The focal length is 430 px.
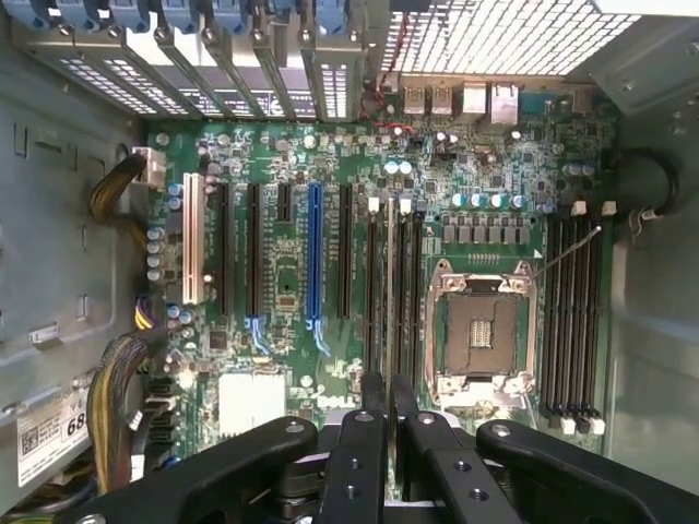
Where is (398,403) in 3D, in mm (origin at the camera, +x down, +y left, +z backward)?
(41, -15, -130)

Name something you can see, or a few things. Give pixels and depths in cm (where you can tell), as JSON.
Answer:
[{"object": "ram", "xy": [391, 286]}, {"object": "green board", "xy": [285, 280], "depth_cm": 29.3}, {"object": "processor socket", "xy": [481, 328], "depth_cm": 29.6}]

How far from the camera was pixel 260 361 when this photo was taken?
293 mm

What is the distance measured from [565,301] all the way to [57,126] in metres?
0.318

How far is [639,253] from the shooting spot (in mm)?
275

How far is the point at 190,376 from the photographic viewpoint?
29.5cm

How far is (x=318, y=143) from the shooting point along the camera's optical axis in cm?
28.9

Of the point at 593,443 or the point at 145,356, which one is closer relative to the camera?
the point at 145,356

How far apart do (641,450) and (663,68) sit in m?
0.227

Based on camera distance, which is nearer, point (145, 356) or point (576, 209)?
point (145, 356)

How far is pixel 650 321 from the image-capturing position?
26.6 centimetres

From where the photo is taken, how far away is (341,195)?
0.283 meters

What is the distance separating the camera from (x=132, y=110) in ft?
0.879

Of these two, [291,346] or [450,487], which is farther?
[291,346]

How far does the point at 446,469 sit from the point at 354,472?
1.8cm

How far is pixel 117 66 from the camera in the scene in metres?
0.199

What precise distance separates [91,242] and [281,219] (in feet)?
0.366

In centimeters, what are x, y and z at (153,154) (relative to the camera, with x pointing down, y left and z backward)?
(-7.1, 12.2, -26.7)
